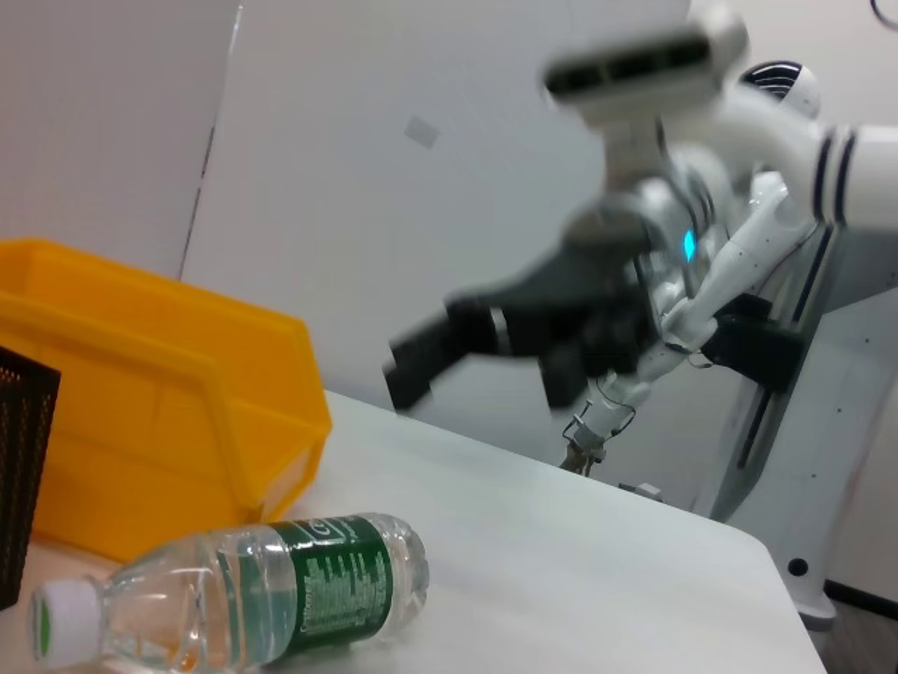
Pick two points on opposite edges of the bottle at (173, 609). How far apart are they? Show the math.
Real span ≈ 17.4 cm
Endpoints: (30, 634), (427, 567)
Apparent span = √((427 - 30)² + (634 - 567)²) = 403 px
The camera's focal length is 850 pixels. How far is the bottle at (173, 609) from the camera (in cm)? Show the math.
Depth = focal length × real span / apparent span = 850 × 17.4 / 403 = 36.7 cm
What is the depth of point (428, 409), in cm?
85.7
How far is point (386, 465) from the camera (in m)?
0.674
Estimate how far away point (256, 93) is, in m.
0.822
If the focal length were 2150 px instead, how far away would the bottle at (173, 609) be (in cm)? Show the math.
Depth = focal length × real span / apparent span = 2150 × 17.4 / 403 = 92.8 cm
